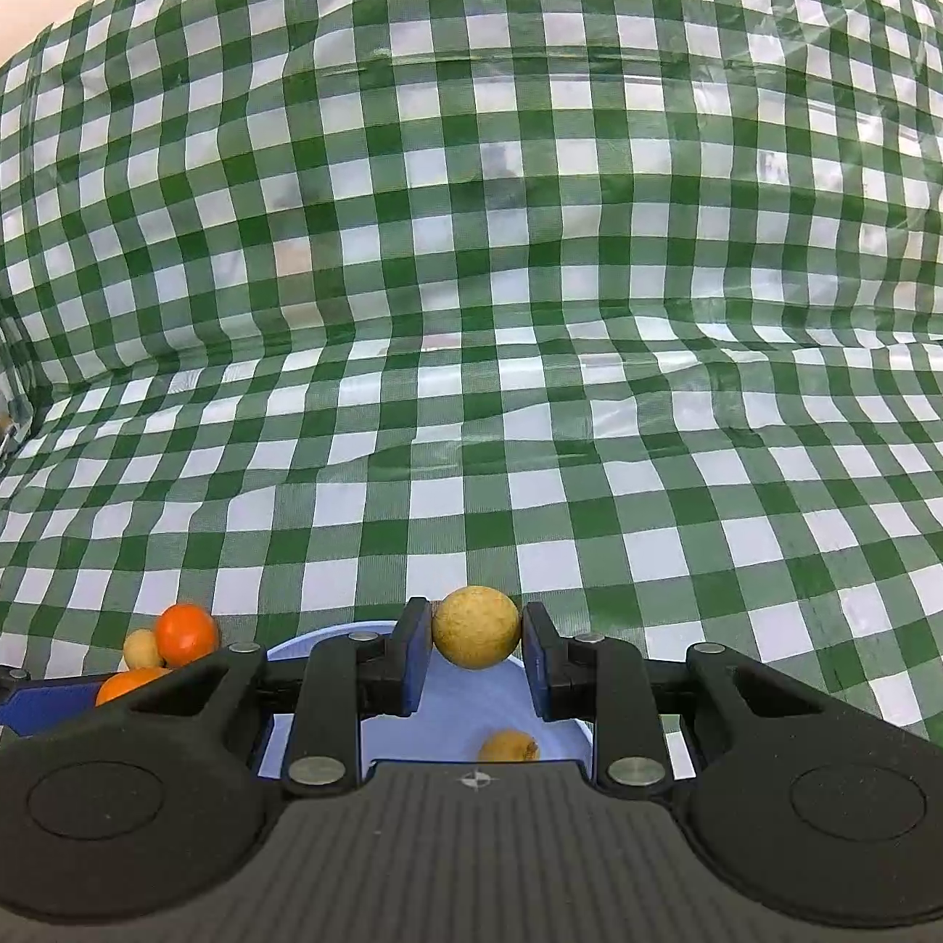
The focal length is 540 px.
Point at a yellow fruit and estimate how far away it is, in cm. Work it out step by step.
Position in the image: (476, 620)
Edge pixels: (476, 586), (476, 669)
Span in pixels = 669 - 586 = 83 px
Physical span: about 2.1 cm
Distance = focal length * physical span / span in pixels = 540 * 2.1 / 83 = 13.7 cm
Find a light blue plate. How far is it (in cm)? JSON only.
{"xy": [464, 705], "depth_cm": 23.6}
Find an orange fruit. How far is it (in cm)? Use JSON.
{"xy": [186, 629], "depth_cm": 25.7}
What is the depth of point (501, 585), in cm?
28.7
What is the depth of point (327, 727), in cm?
6.4
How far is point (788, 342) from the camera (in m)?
0.427
